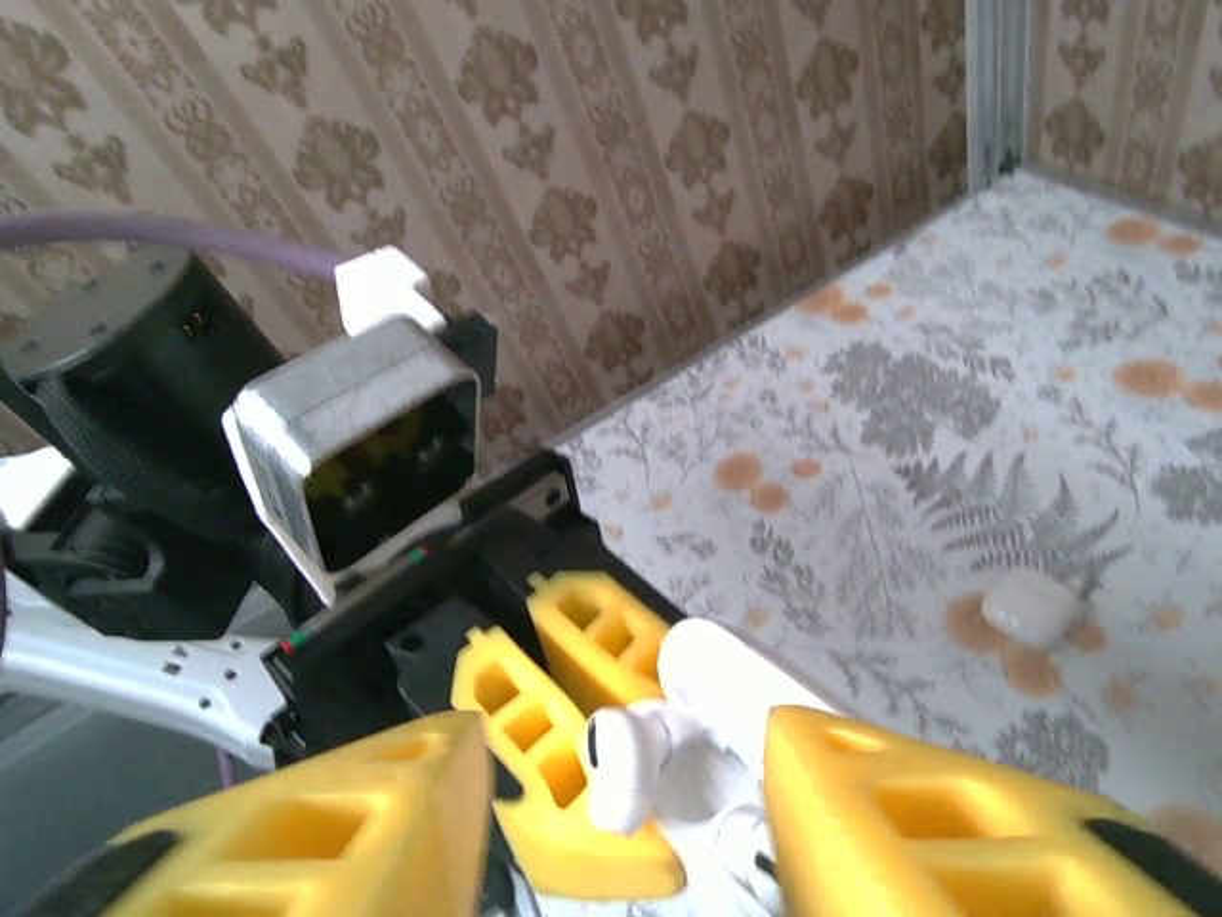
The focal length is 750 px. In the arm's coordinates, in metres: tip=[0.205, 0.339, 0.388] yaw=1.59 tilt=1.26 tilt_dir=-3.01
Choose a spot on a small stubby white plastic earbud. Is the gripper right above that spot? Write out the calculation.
Small stubby white plastic earbud: at (631, 759)
Where the gripper would land: (718, 861)
Offset right in the image ~ -0.011 m
Offset up in the image ~ 0.013 m
Image right, in the arm's axes = (cos(yaw), sin(yaw)) = (cos(1.59), sin(1.59)) = (-0.019, 1.000)
Image up, in the arm's axes = (-sin(yaw), cos(yaw)) = (-1.000, -0.019)
Move = offset right * image right + offset up * image up = -0.011 * (-0.019, 1.000) + 0.013 * (-1.000, -0.019) = (-0.013, -0.011) m
New position = tip + move = (0.205, 0.339) + (-0.013, -0.011) = (0.192, 0.328) m
Distance to move = sqrt((-0.013)**2 + (-0.011)**2) = 0.017 m
Lined up (within 0.02 m)? 0.017 < 0.02, so yes
